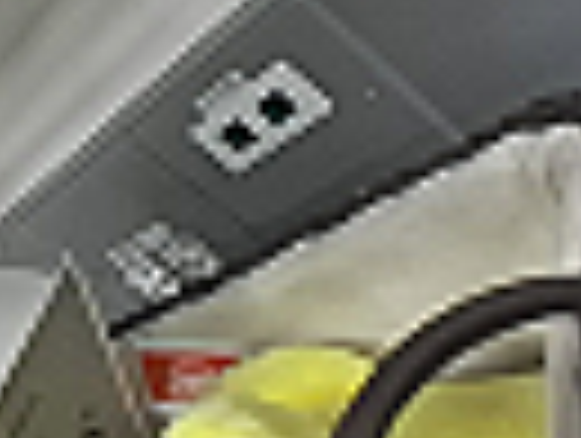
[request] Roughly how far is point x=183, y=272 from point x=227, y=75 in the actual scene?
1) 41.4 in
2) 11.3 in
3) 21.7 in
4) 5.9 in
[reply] 4
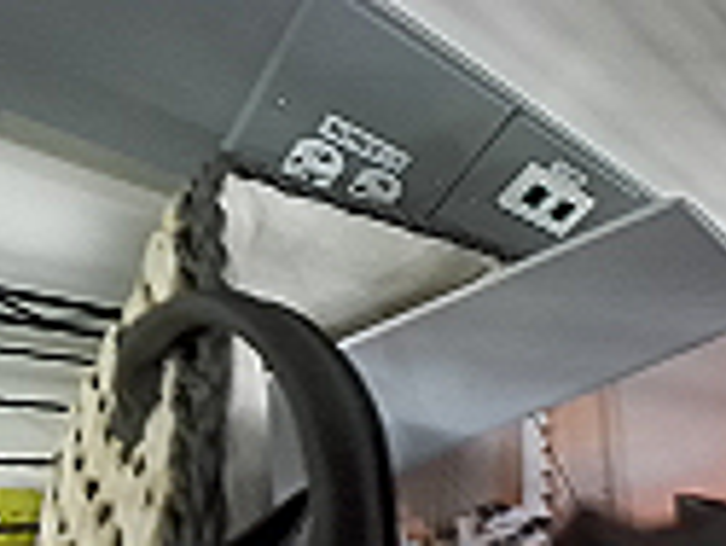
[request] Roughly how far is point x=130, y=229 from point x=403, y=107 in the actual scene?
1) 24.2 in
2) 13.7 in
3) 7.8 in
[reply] 3
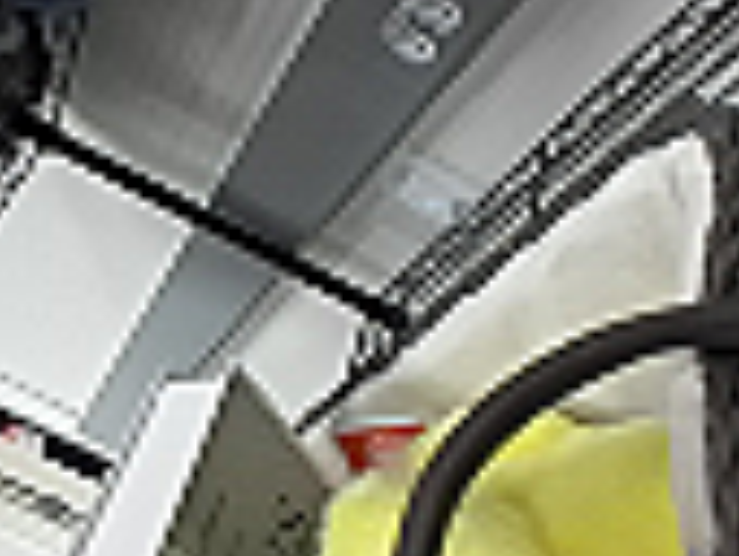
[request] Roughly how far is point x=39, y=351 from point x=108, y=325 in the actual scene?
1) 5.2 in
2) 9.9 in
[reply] 2
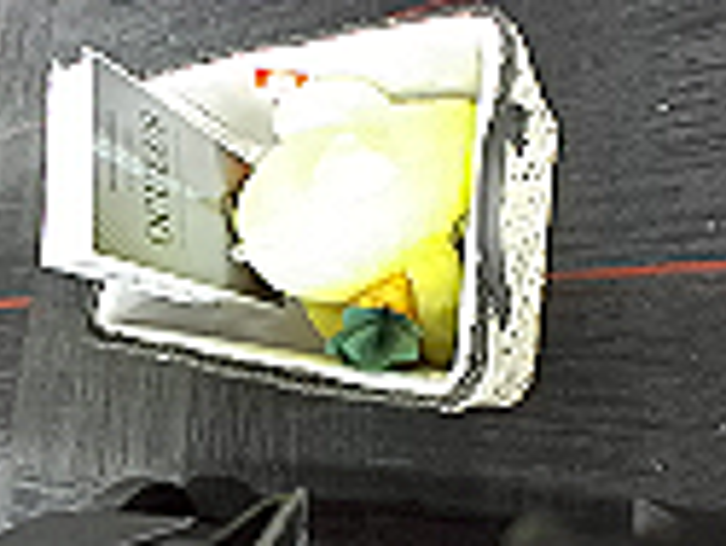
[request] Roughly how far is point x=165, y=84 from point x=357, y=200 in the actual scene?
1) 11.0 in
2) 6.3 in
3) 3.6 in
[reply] 1
